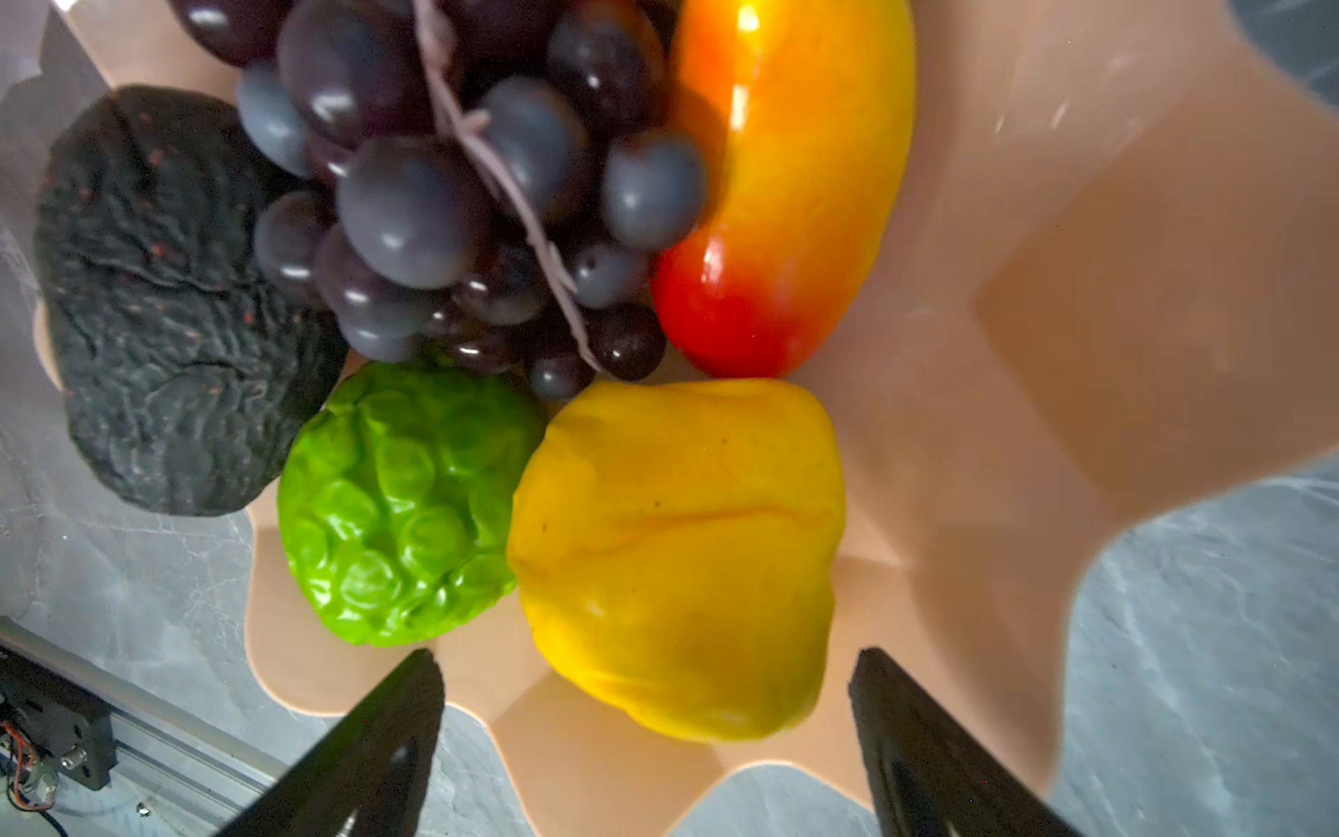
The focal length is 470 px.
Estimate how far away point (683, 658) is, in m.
0.080
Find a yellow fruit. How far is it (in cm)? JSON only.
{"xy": [681, 503], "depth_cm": 8.3}
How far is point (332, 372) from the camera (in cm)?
11.5
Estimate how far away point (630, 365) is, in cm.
9.9
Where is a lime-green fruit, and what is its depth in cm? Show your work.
Location: (406, 463)
Edges: (377, 645), (428, 365)
Span in pixels = √((428 − 377)² + (645 − 365)²) = 285 px
Real span ≈ 6.3 cm
Distance from the camera = focal length × real span / span in pixels = 470 × 6.3 / 285 = 10.4 cm
